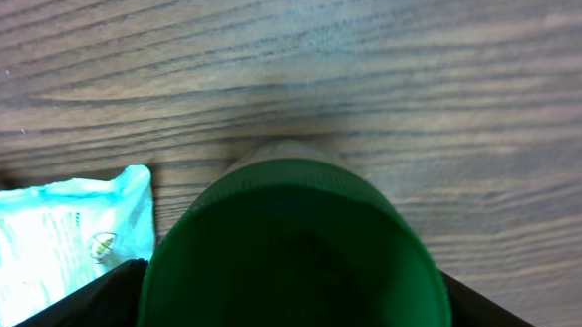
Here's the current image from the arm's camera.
Seen from the camera, the point at [508, 178] lies at a depth of 14.7cm.
In this image, the depth of the point at [13, 43] is roughly 13.8cm.
A string stretched from the point at [13, 43] to the point at [555, 239] would measure 26.1cm.
